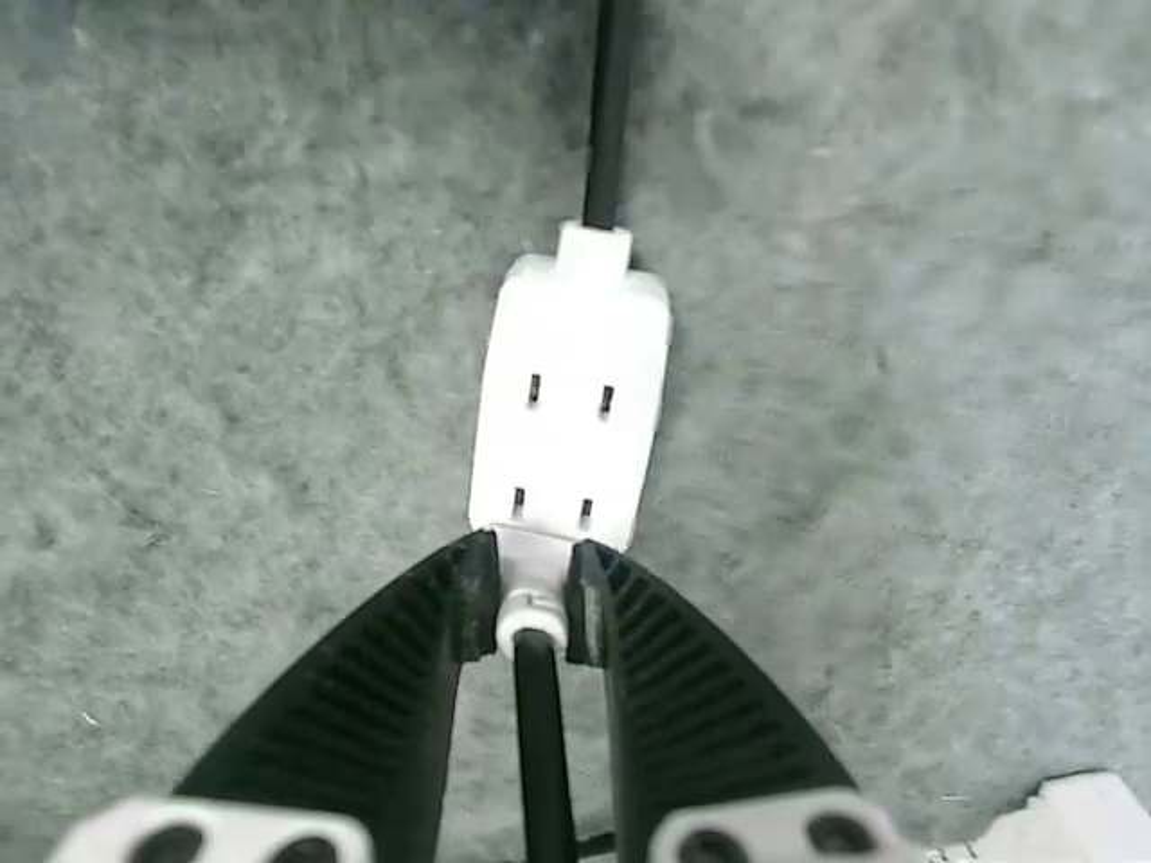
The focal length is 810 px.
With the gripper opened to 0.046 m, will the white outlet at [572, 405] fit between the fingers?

yes

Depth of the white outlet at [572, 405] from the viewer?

Along the camera's viewing axis, the white outlet at [572, 405] is 13.9 cm out.

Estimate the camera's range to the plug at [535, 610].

The plug at [535, 610] has a depth from the camera of 11.7 cm.

